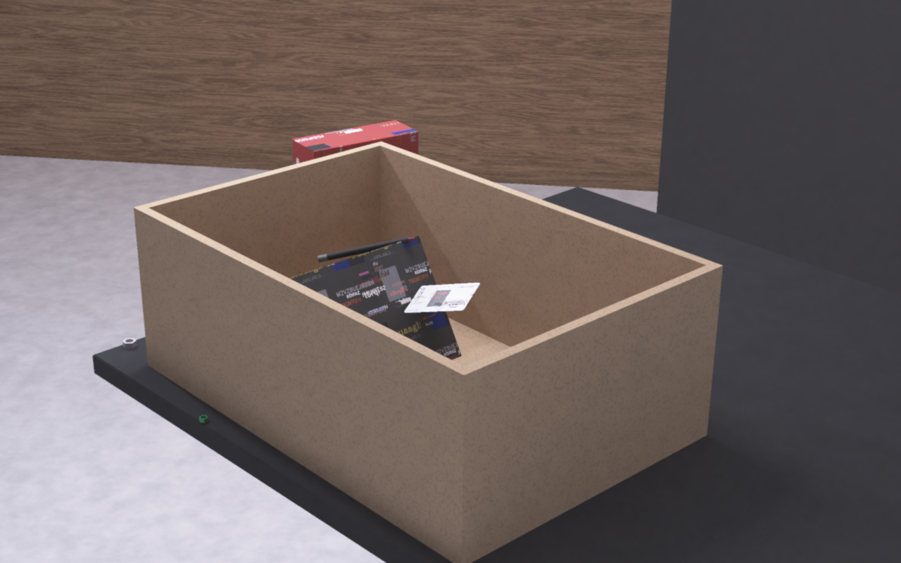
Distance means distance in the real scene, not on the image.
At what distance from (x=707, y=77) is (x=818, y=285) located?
4.957 feet

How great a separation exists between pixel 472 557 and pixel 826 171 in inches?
84.63

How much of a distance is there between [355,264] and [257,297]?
0.170 meters

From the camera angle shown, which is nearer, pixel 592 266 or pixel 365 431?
pixel 365 431

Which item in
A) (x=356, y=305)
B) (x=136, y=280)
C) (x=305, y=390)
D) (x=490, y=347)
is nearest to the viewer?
(x=305, y=390)

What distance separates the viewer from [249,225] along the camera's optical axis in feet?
6.003

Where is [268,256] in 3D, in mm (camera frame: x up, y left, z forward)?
(34, 246, 1868)

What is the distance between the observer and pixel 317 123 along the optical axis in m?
4.843

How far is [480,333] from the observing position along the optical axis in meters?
1.889

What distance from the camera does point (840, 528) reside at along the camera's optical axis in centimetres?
147.0

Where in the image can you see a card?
(442,298)

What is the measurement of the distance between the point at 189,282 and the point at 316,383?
25.0cm

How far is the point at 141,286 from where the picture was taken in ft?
5.755

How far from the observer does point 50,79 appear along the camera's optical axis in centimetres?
492.2

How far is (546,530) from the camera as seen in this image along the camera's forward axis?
1462mm

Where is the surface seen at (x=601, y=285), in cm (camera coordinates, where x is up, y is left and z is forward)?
(-0.5, -18.5, 169.3)

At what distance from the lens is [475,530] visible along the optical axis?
54.95 inches

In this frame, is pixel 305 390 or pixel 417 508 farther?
pixel 305 390
